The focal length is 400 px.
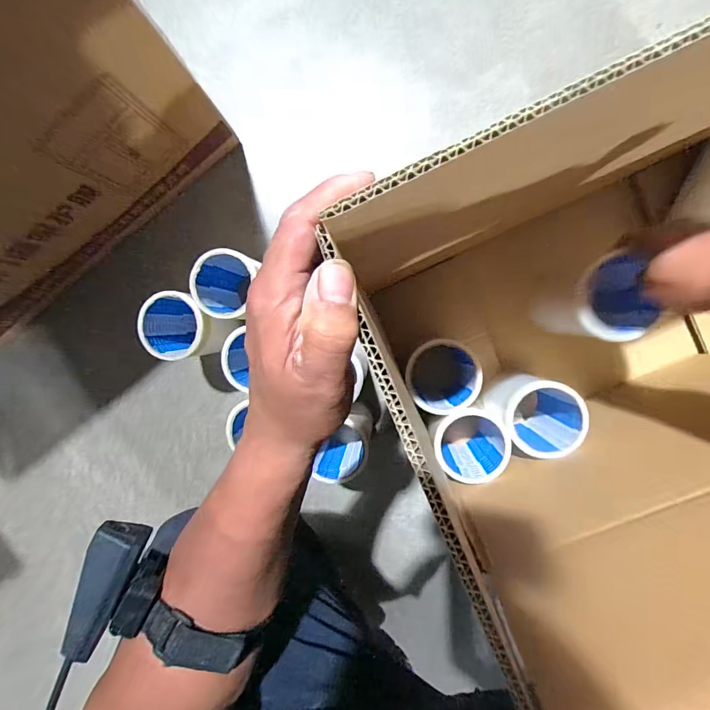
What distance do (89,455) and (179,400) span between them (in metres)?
0.19

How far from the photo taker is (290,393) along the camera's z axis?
185 millimetres

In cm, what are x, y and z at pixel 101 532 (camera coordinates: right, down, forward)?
(-15.5, 10.8, 24.1)

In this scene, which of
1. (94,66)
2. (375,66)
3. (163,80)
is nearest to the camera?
(94,66)

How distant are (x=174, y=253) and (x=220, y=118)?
0.23 meters

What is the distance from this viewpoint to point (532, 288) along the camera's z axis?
1.980 feet

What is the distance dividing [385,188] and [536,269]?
50.2 centimetres

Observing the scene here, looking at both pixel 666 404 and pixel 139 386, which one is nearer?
pixel 666 404

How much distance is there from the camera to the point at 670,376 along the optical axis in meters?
0.58

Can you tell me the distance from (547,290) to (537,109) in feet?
1.58

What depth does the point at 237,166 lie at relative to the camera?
0.64 meters

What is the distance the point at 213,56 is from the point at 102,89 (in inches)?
10.79

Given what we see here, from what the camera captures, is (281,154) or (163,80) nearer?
(163,80)

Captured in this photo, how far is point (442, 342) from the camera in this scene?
1.557 ft

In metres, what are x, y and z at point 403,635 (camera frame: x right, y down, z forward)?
(0.083, 0.482, 0.680)

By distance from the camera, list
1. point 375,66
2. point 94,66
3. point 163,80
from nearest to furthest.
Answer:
point 94,66 → point 163,80 → point 375,66

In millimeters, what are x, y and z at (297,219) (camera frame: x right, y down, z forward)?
(-27, -63, 184)

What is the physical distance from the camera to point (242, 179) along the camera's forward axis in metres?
0.66

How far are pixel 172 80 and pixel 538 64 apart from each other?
20.49 inches

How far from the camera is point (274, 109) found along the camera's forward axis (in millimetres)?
633

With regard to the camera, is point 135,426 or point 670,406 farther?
point 135,426

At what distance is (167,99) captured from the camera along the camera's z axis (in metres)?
0.52

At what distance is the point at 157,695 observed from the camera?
0.754 feet
